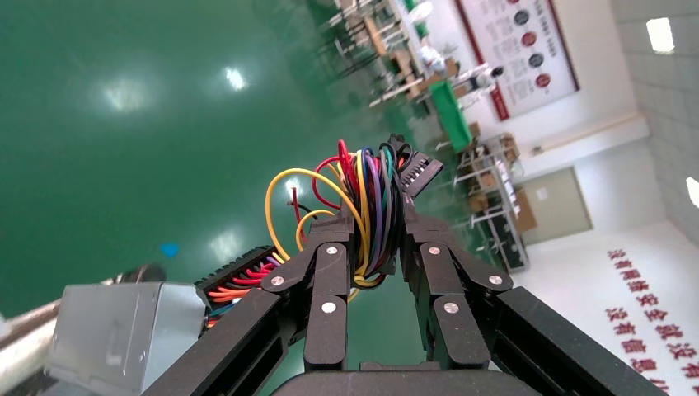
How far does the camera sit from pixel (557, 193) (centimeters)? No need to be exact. Somewhere near 771 cm.
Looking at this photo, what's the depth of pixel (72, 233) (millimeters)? That's 1243 mm.
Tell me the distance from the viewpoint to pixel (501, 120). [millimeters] 7502 mm, roughly.
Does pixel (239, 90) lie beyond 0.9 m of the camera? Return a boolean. true
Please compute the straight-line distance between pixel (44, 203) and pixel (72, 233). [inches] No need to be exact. About 5 in apart.
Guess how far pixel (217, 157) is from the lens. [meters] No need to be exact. Roughly 1.97 m.
